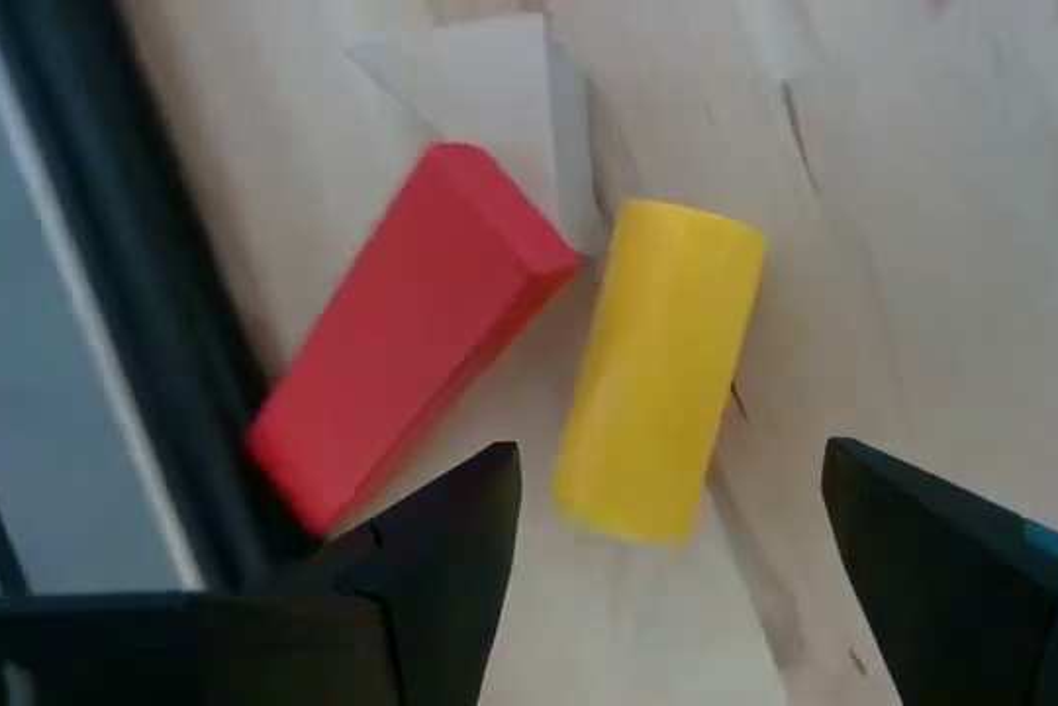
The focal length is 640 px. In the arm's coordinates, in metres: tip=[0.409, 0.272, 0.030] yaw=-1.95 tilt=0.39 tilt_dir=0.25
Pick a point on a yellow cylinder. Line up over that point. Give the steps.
Yellow cylinder: pixel (659, 367)
Going straight down, the gripper lands at: (673, 465)
Gap right in the picture ≈ -0.002 m
Gap up in the picture ≈ 0.018 m
Picture right, in the arm's axes = (cos(yaw), sin(yaw)) = (cos(-1.95), sin(-1.95)) = (-0.370, -0.929)
Picture up, in the arm's axes = (-sin(yaw), cos(yaw)) = (0.929, -0.370)
Move = gap right × picture right + gap up × picture up = -0.002 × (-0.370, -0.929) + 0.018 × (0.929, -0.370) = (0.017, -0.005) m
Target = tip + move = (0.409, 0.272) + (0.017, -0.005) = (0.426, 0.267) m
Distance to move = √(0.017² + (-0.005)²) = 0.018 m
Lined up already (within 0.02 m)? 0.018 < 0.02, so yes
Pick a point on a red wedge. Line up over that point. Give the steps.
Red wedge: pixel (400, 334)
Going straight down, the gripper lands at: (673, 465)
Gap right in the picture ≈ -0.048 m
Gap up in the picture ≈ 0.024 m
Picture right, in the arm's axes = (cos(yaw), sin(yaw)) = (cos(-1.95), sin(-1.95)) = (-0.370, -0.929)
Picture up, in the arm's axes = (-sin(yaw), cos(yaw)) = (0.929, -0.370)
Move = gap right × picture right + gap up × picture up = -0.048 × (-0.370, -0.929) + 0.024 × (0.929, -0.370) = (0.040, 0.036) m
Target = tip + move = (0.409, 0.272) + (0.040, 0.036) = (0.449, 0.308) m
Distance to move = √(0.040² + 0.036²) = 0.054 m
Lined up already (within 0.02 m)? 0.054 ≥ 0.02, so no
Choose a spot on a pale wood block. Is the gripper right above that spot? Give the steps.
Pale wood block: pixel (488, 99)
Going straight down, the gripper lands at: (673, 465)
Gap right in the picture ≈ -0.032 m
Gap up in the picture ≈ 0.066 m
Picture right, in the arm's axes = (cos(yaw), sin(yaw)) = (cos(-1.95), sin(-1.95)) = (-0.370, -0.929)
Picture up, in the arm's axes = (-sin(yaw), cos(yaw)) = (0.929, -0.370)
Move = gap right × picture right + gap up × picture up = -0.032 × (-0.370, -0.929) + 0.066 × (0.929, -0.370) = (0.073, 0.005) m
Target = tip + move = (0.409, 0.272) + (0.073, 0.005) = (0.482, 0.277) m
Distance to move = √(0.073² + 0.005²) = 0.073 m
Lined up (within 0.02 m)? 0.073 ≥ 0.02, so no
